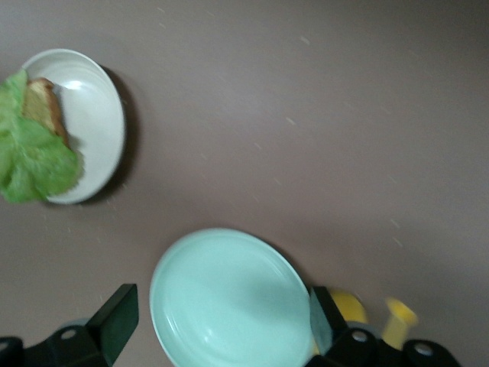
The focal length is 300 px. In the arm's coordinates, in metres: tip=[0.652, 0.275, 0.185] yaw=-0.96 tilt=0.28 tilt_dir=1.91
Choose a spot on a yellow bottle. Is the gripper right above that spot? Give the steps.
Yellow bottle: at (397, 318)
Going straight down, the gripper lands at: (278, 229)
Offset right in the image ≈ 0.116 m
Offset up in the image ≈ -0.068 m
Image right, in the arm's axes = (cos(yaw), sin(yaw)) = (cos(-0.96), sin(-0.96)) = (0.574, -0.819)
Image up, in the arm's axes = (-sin(yaw), cos(yaw)) = (0.819, 0.574)
Move = offset right · image right + offset up · image up = 0.116 · (0.574, -0.819) + (-0.068) · (0.819, 0.574) = (0.011, -0.134) m
Target = tip + move = (0.652, 0.275) + (0.011, -0.134) = (0.663, 0.141) m
Length of the move = √(0.011² + (-0.134)²) = 0.134 m
Lined up (within 0.02 m)? 0.134 ≥ 0.02, so no
